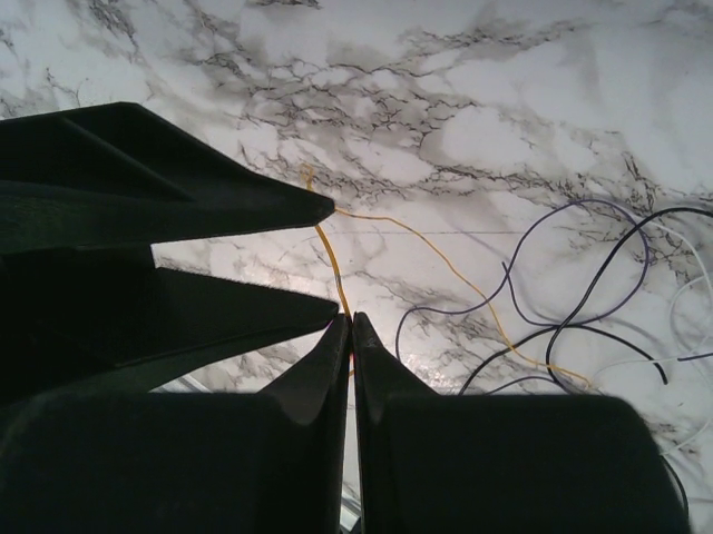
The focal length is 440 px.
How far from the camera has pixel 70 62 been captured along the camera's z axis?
46.3cm

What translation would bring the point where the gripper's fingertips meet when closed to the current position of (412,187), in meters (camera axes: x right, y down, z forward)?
(0.048, -0.082, 0.196)

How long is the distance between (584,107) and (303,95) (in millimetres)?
215

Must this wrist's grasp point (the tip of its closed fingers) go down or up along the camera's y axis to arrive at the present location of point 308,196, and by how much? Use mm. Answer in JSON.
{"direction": "up", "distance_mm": 38}

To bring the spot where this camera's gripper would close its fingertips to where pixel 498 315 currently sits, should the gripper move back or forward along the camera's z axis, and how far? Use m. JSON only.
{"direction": "forward", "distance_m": 0.187}

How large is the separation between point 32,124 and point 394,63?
0.27m

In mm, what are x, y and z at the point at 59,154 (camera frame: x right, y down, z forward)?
(-84, -32, 122)

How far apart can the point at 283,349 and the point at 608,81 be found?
1.109 ft

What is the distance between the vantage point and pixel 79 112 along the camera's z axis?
126mm

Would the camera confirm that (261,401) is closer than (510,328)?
Yes

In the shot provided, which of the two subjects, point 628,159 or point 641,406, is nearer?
point 628,159

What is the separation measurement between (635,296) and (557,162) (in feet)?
0.35

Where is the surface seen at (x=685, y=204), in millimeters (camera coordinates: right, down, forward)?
(211, -42, 279)

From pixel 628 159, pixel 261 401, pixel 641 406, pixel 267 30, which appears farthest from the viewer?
pixel 267 30

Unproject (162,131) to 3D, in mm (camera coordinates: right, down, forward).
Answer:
(-62, -43, 136)

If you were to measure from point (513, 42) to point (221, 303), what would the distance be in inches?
10.84

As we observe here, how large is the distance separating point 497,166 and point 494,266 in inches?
2.92

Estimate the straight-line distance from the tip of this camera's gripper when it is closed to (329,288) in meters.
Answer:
0.24

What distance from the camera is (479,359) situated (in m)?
0.35

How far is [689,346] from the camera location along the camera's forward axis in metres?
0.29

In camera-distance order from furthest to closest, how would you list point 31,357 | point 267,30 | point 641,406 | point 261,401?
point 267,30 → point 641,406 → point 31,357 → point 261,401

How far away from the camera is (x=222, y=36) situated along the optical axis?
387 millimetres

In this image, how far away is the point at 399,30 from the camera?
1.075 ft

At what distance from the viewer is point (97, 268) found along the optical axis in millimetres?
148

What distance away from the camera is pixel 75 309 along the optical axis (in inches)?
5.49

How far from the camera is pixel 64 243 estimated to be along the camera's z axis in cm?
9.9
